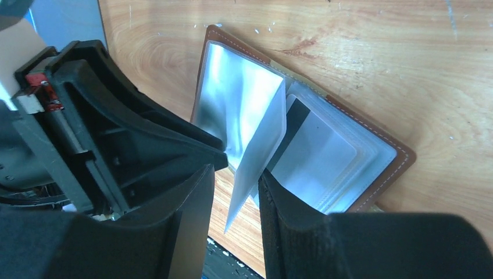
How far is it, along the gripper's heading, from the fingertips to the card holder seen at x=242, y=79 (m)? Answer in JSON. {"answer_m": 0.069}
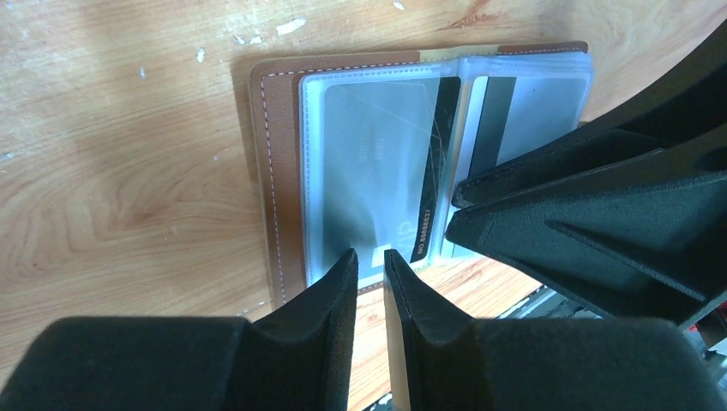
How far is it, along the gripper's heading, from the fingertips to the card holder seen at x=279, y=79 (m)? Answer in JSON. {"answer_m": 0.014}
